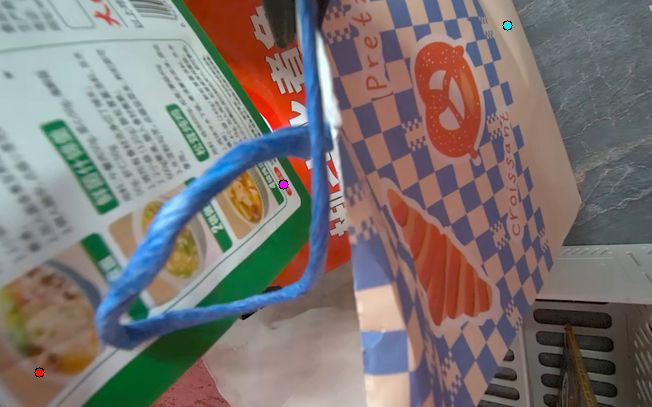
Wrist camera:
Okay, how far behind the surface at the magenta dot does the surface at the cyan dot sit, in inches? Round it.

2 inches

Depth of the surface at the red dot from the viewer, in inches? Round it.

3 inches

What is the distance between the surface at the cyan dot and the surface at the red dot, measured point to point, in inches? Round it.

12 inches

